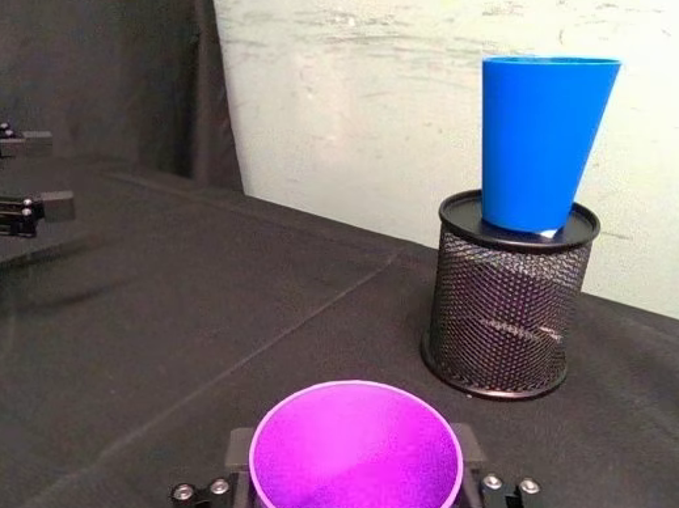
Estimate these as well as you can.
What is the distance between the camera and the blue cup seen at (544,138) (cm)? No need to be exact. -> 25 centimetres
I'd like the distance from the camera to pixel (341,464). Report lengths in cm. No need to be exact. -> 17 centimetres
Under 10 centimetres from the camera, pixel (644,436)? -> No
